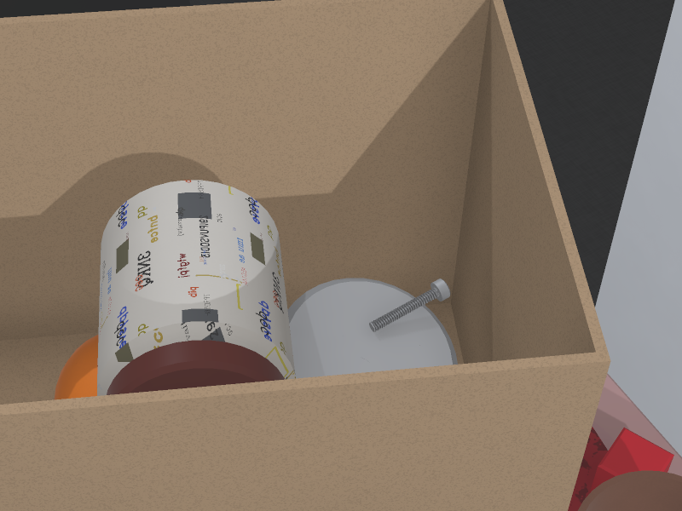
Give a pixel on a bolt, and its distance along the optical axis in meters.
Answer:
(413,304), 0.629 meters

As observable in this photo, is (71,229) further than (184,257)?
Yes

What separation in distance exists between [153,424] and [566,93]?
1705 millimetres

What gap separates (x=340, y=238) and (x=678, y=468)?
207mm

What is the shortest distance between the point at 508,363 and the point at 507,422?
0.033 meters

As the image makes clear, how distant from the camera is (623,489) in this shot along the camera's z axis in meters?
0.614

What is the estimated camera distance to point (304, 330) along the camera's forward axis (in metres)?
0.618

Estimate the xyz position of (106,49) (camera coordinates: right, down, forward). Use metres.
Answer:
(-0.101, -0.088, 0.600)

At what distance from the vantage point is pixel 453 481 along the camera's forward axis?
0.528 metres

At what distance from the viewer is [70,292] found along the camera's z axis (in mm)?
722

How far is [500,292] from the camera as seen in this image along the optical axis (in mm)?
632

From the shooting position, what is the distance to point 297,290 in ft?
2.441

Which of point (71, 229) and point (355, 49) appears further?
point (71, 229)

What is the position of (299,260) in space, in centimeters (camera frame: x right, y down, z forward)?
(-2.1, 0.2, 72.5)

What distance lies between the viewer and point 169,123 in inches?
25.14

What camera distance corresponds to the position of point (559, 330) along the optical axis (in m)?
0.529

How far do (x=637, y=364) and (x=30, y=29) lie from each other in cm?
86.0

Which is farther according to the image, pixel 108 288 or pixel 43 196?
pixel 43 196
